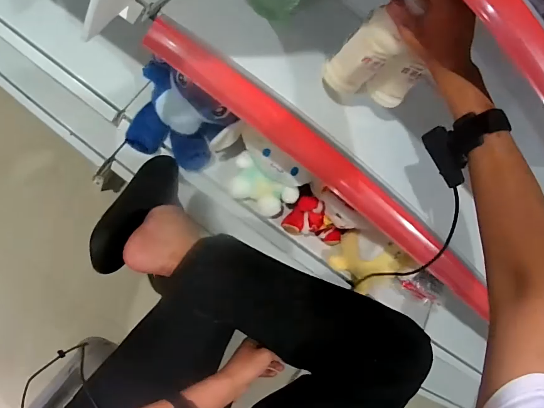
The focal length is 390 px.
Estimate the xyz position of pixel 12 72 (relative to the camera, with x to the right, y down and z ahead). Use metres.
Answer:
(-0.670, -0.334, 0.797)

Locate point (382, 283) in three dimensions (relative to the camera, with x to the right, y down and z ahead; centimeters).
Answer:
(25.6, 18.3, 84.2)

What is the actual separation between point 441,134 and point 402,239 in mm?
206

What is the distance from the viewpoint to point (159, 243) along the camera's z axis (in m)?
0.53

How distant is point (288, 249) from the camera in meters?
0.80

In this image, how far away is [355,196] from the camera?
54.9 cm

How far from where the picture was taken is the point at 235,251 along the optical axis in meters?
0.61

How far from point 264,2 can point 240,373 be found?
1.726 feet

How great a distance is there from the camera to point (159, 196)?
0.61m

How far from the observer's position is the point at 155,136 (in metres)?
0.68

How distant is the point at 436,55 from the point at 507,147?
0.12 metres

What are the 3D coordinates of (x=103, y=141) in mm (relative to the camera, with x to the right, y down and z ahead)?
(-430, -157, 911)

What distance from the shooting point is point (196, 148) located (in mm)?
719

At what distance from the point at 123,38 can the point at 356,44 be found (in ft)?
1.64

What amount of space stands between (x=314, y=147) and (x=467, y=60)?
0.23 metres

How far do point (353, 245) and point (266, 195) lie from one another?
219 millimetres

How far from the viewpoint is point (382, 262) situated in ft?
2.42

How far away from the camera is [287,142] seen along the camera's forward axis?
1.678 feet
